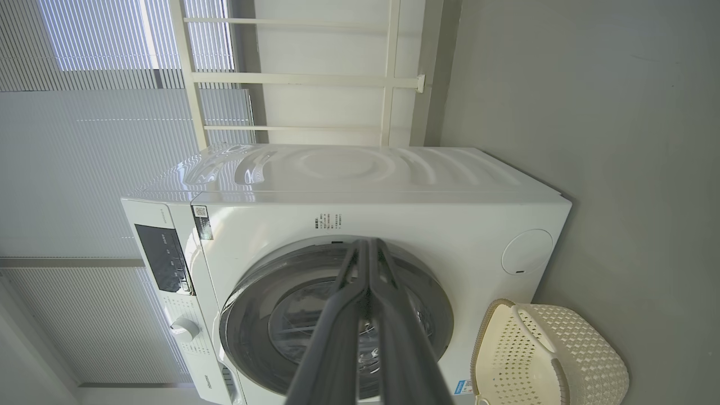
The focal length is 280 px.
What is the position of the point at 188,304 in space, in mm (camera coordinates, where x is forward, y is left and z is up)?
(502, 314, -187)

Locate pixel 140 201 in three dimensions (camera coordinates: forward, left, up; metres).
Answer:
(0.420, 0.338, 0.002)

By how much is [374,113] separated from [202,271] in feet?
3.022

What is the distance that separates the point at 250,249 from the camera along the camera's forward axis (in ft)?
1.497

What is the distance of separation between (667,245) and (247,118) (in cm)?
124.4

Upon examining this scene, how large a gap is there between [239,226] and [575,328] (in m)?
0.536

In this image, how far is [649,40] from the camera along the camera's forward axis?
335mm

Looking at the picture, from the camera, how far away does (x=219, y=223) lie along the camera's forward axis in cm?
43.8

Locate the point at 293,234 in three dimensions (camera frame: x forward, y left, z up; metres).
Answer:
(0.448, 0.107, -0.051)

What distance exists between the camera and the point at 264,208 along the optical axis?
43.4cm

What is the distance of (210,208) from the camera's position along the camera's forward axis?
0.429 metres

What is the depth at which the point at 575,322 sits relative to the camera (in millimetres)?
418

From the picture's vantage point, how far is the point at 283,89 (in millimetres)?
1115

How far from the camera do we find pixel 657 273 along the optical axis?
0.339 m

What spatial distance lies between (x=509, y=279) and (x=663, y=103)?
1.130 feet

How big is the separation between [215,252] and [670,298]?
64.0 centimetres

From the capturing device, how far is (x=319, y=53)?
1.068 meters
